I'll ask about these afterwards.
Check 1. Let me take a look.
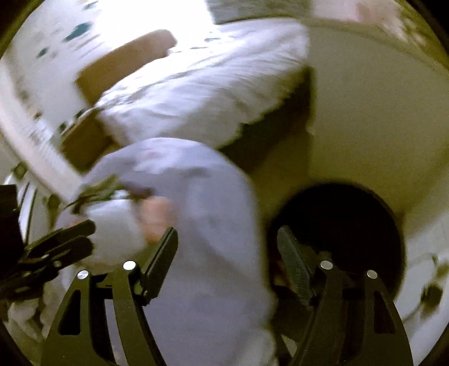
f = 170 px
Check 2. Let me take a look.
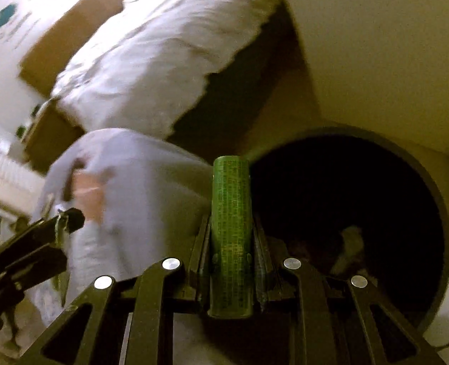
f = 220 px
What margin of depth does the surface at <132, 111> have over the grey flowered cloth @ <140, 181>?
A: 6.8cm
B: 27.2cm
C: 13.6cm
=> B
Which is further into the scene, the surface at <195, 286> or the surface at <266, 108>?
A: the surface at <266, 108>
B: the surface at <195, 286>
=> A
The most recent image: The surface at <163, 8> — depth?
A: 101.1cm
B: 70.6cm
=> A
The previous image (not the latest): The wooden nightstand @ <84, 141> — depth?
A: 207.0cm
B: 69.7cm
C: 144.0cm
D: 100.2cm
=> C
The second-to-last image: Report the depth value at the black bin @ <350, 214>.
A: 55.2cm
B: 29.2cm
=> B
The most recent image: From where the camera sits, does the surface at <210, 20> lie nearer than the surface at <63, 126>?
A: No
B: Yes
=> B
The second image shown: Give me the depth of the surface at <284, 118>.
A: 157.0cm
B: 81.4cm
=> B
